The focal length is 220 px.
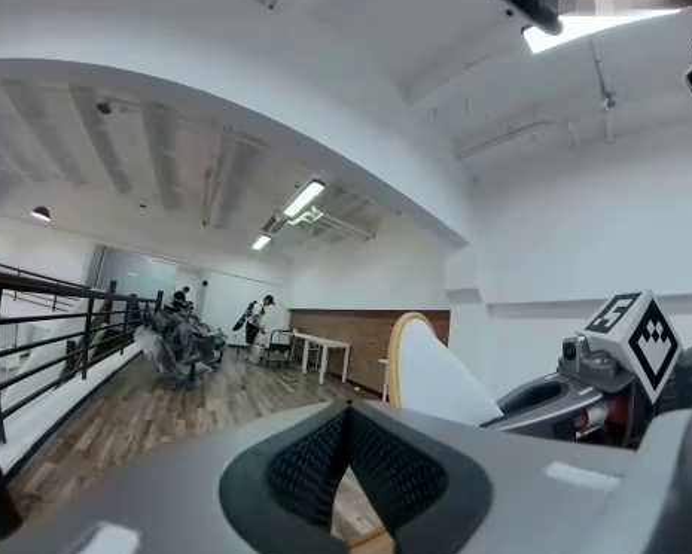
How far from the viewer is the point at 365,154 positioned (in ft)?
4.878

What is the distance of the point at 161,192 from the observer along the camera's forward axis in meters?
4.013

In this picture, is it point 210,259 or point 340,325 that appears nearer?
point 340,325

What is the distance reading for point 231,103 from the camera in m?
0.984

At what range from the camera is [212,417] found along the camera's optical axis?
5.667 feet

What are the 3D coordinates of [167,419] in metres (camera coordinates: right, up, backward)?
(-1.590, -1.232, -1.443)

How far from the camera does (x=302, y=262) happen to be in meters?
6.266

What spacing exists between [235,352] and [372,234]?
14.390 feet

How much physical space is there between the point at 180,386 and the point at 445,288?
11.233 feet

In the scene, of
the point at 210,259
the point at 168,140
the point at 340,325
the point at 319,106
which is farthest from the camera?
the point at 210,259

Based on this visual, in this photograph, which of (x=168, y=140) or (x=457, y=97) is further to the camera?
(x=168, y=140)

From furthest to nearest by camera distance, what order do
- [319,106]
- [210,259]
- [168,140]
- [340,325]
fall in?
[210,259] > [340,325] > [168,140] > [319,106]

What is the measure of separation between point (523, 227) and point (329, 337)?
12.994 feet

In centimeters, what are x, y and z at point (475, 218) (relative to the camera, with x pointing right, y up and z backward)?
(152.2, 71.2, -241.4)

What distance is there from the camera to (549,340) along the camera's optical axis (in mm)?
1645

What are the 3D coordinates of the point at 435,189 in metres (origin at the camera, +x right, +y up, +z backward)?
(0.829, 0.822, -1.962)

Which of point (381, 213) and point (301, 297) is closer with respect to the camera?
point (381, 213)

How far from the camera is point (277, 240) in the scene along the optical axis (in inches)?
227.47

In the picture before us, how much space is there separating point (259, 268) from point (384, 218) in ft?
12.139

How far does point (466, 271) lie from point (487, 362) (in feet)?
3.303

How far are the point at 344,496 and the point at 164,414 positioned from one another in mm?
1732

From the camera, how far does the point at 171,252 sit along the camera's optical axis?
4.905 metres

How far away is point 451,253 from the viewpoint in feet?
8.057
